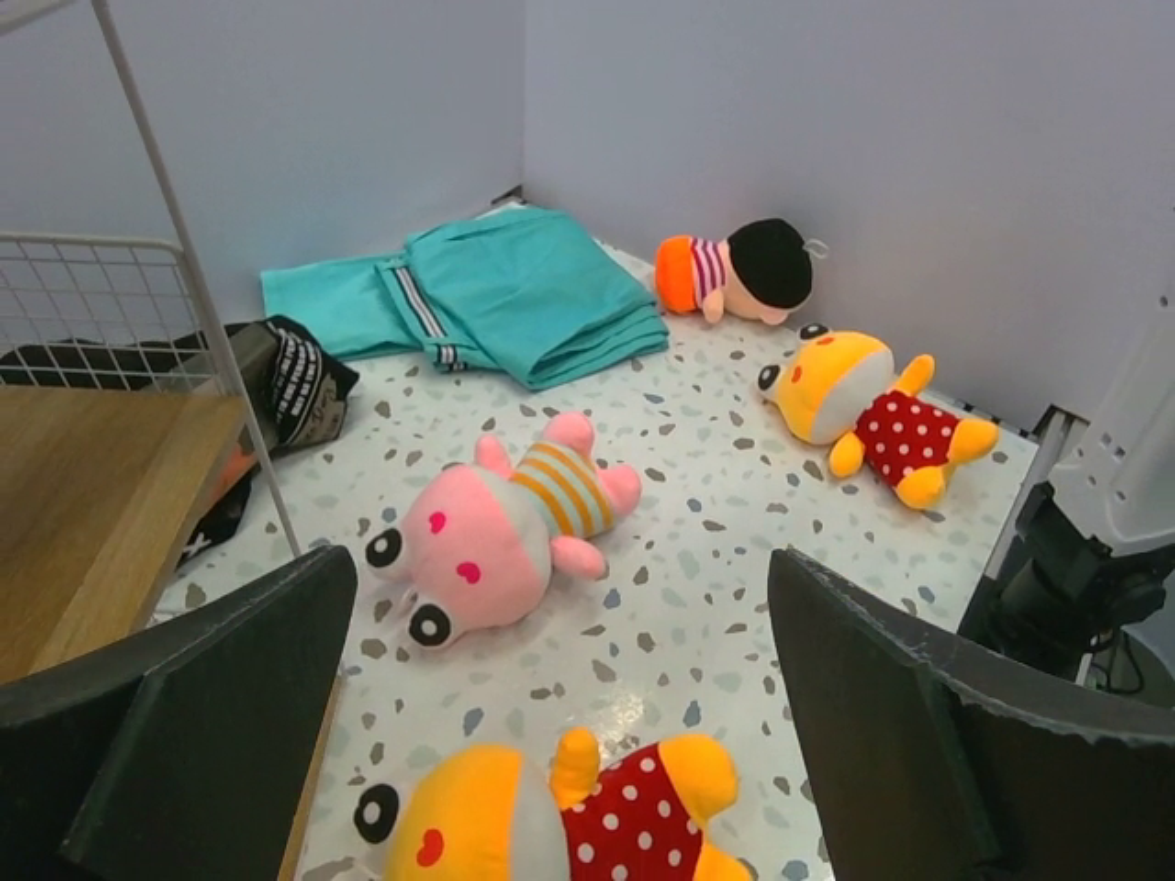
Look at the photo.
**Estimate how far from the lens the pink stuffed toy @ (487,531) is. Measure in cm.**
46.9 cm from the camera.

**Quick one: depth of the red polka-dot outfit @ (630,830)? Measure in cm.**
Close to 36.2 cm.

